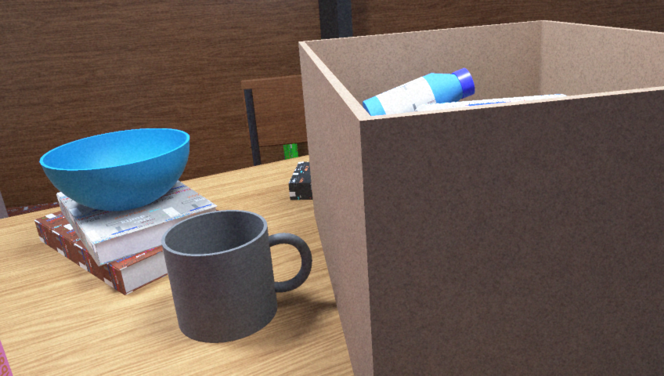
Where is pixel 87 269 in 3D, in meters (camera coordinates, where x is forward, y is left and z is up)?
(0.590, 0.273, -0.090)

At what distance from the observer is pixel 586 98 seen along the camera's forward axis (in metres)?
0.252

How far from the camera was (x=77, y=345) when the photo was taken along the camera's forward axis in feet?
1.526

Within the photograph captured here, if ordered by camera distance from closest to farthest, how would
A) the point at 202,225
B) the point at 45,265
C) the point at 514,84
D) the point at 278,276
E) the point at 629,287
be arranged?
1. the point at 629,287
2. the point at 202,225
3. the point at 278,276
4. the point at 45,265
5. the point at 514,84

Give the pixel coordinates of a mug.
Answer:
(229,277)

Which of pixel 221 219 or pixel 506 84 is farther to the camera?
pixel 506 84

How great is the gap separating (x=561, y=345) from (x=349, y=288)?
136mm

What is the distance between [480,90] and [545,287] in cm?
41.3

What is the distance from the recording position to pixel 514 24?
63.2 cm

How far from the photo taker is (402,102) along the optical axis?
0.548 metres

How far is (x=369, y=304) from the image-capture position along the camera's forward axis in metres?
0.278

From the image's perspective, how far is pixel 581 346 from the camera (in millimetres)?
305

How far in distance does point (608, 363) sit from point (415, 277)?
5.41 inches

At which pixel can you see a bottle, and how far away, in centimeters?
(422, 93), 54.8 centimeters

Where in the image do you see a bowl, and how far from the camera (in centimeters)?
[121,178], 55.2 centimeters

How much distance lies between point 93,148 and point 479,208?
55.8cm

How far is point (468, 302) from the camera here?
28.4 centimetres

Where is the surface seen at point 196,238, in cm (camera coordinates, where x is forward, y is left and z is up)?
(50.5, 12.9, -4.8)

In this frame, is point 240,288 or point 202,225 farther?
point 202,225

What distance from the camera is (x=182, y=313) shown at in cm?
45.6
